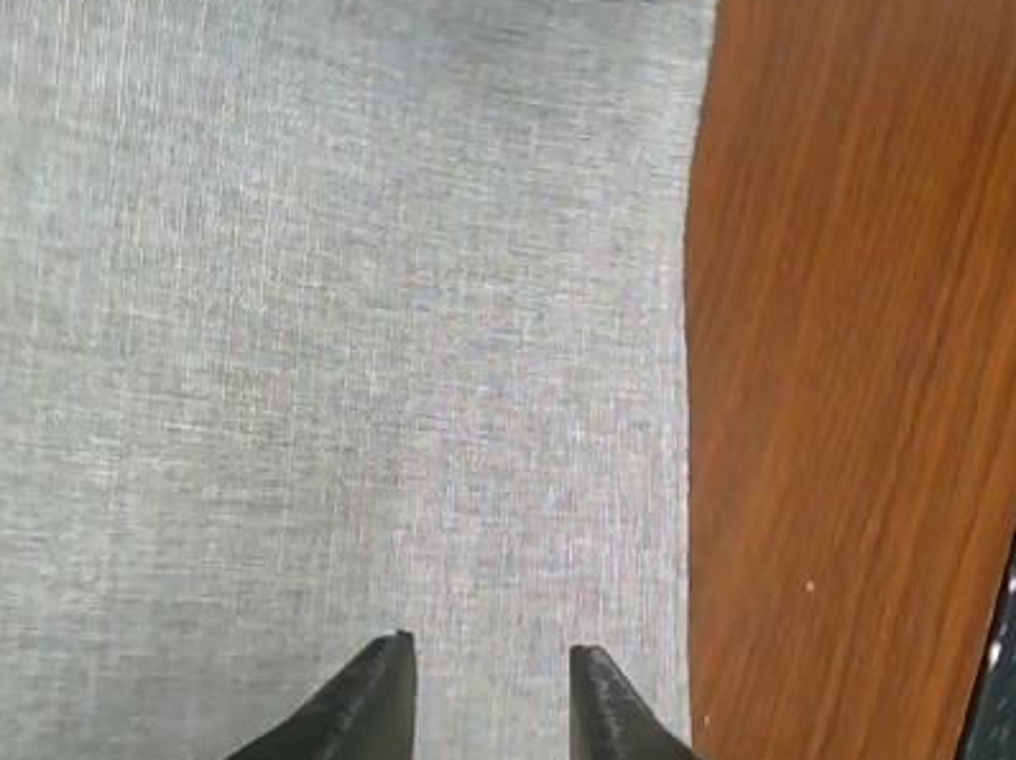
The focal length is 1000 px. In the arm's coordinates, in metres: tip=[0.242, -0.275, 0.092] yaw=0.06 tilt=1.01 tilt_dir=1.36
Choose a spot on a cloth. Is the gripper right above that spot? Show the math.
Cloth: at (197, 243)
Going straight down, the gripper lands at: (364, 646)
Offset right in the image ≈ -0.039 m
Offset up in the image ≈ 0.085 m
Image right, in the arm's axes = (cos(yaw), sin(yaw)) = (cos(0.06), sin(0.06)) = (0.998, 0.060)
Image up, in the arm's axes = (-sin(yaw), cos(yaw)) = (-0.060, 0.998)
Move = offset right · image right + offset up · image up = -0.039 · (0.998, 0.060) + 0.085 · (-0.060, 0.998) = (-0.044, 0.082) m
Target = tip + move = (0.242, -0.275) + (-0.044, 0.082) = (0.198, -0.193) m
Distance to move = √((-0.044)² + 0.082²) = 0.093 m
Lined up (within 0.02 m)? 0.093 ≥ 0.02, so no
